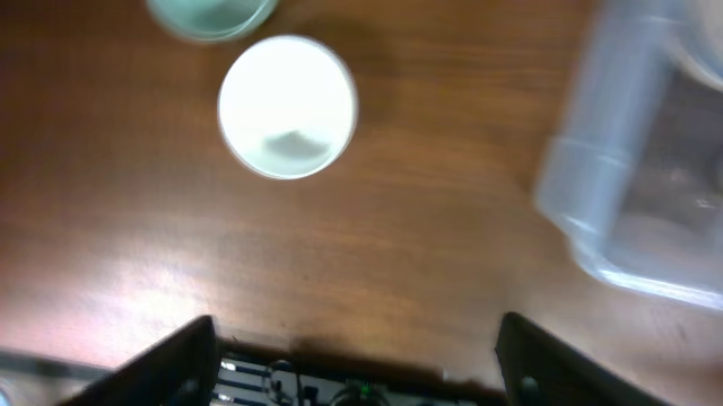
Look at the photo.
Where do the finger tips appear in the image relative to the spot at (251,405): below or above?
The finger tips appear above the spot at (251,405) in the image.
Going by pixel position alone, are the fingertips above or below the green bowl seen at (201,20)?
In the frame, the fingertips are below the green bowl seen at (201,20).
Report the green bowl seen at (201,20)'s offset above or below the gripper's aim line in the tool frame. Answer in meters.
The up/down move of the end effector in its own frame that lines it up with the green bowl seen at (201,20) is 0.077 meters up.
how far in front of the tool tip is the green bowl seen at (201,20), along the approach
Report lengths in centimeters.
The green bowl seen at (201,20) is 32.3 centimeters ahead.
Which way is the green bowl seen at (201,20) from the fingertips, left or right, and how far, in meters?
Roughly 0.156 meters left.
